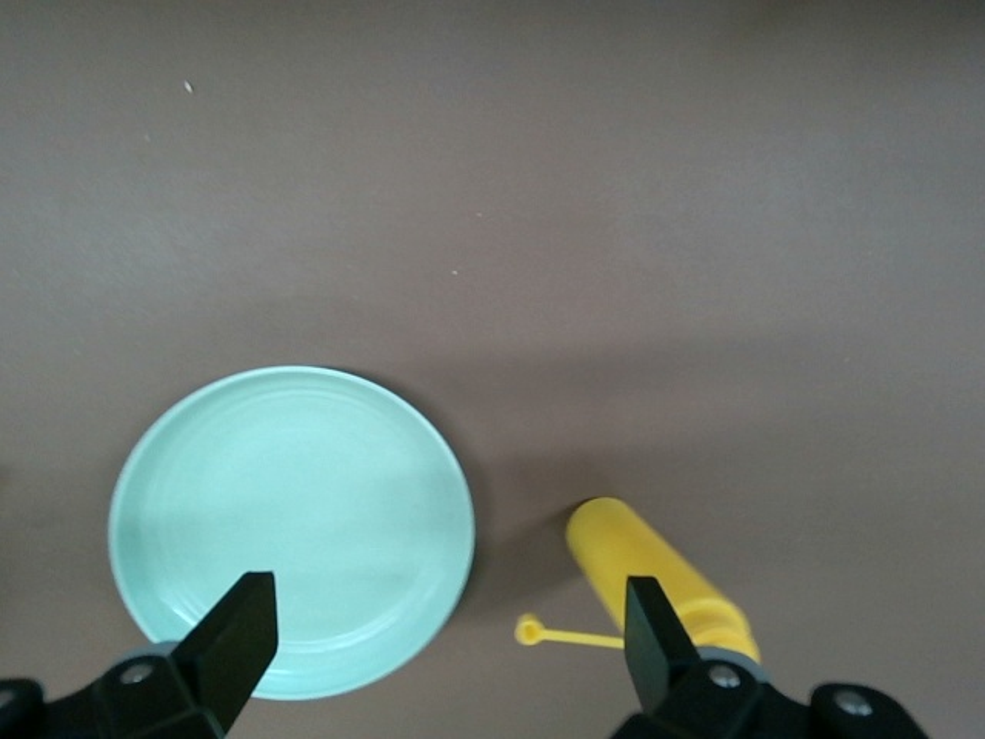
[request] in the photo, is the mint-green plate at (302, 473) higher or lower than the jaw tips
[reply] higher
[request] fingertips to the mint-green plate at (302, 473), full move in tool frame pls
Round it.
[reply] left: 10 centimeters, down: 2 centimeters, forward: 19 centimeters
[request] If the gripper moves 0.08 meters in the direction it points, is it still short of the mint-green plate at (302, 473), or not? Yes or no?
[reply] yes
